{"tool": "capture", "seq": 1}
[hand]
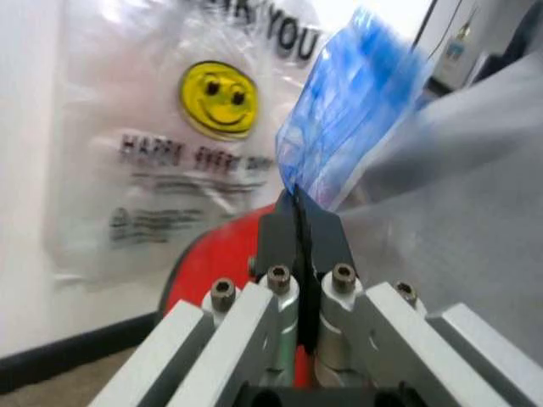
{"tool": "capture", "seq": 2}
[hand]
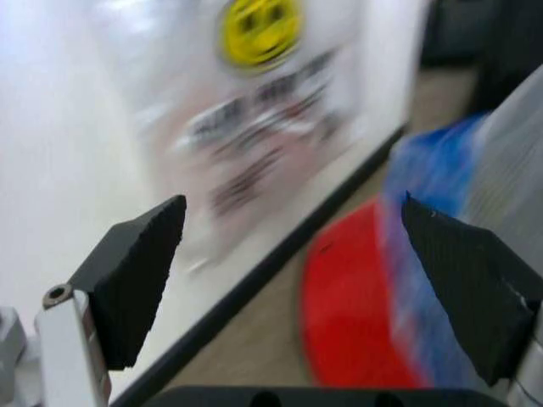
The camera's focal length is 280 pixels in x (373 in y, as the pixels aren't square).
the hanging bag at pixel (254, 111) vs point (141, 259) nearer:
point (141, 259)
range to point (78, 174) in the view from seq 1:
25.0 cm
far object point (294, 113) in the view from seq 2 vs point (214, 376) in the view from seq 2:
point (214, 376) in the view from seq 2
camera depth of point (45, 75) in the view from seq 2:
23.3 cm
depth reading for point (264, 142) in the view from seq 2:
34.2 cm
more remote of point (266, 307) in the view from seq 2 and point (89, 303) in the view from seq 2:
point (266, 307) in the view from seq 2
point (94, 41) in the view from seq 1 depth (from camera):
22.5 cm
